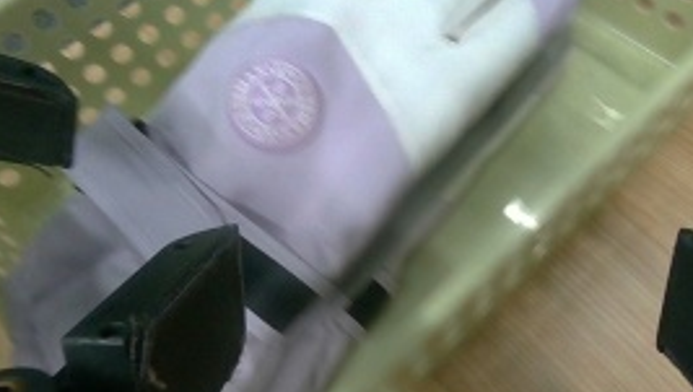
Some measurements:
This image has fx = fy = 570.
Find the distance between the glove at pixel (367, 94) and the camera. It's about 18.6 centimetres away.
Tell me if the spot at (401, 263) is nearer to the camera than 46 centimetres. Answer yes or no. Yes
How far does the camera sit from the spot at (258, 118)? Close to 18.6 centimetres.
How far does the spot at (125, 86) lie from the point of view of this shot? It's roughly 26.9 centimetres from the lens.
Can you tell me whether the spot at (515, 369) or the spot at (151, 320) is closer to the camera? That's the spot at (151, 320).
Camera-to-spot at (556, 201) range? 14.2 centimetres.
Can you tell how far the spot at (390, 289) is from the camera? The depth is 21.6 centimetres.
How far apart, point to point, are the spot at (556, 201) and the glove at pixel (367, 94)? About 7.3 centimetres apart.
